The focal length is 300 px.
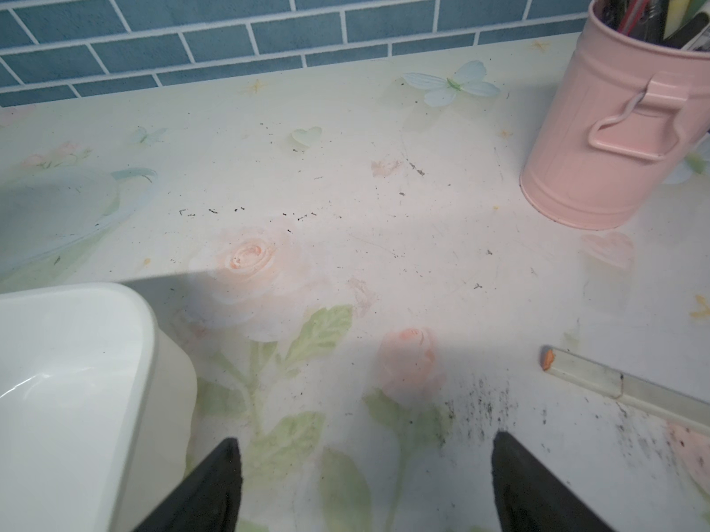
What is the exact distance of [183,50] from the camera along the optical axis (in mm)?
430

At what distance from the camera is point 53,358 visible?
19.9 cm

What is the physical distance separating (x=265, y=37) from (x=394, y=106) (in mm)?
218

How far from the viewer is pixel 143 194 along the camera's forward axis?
0.308 meters

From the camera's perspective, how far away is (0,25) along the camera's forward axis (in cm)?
39.6

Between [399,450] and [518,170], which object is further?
[518,170]

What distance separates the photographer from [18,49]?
0.416 metres

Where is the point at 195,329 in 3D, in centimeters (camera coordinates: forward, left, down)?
(21.9, 11.7, 4.4)

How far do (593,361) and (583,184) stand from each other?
4.57 inches

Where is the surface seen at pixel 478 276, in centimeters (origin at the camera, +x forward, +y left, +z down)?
(22.5, -9.3, 0.8)

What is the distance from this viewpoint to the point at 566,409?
0.171 metres

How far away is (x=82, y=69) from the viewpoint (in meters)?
0.438

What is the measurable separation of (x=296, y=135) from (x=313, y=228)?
0.444ft

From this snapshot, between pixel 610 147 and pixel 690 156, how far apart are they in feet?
0.591

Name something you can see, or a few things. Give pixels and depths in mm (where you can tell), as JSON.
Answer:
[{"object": "box", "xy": [20, 391], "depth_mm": 199}, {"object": "clear ruler", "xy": [665, 400]}]

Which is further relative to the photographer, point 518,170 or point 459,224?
point 518,170

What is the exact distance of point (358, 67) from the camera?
0.420 meters

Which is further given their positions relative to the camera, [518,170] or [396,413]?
[518,170]
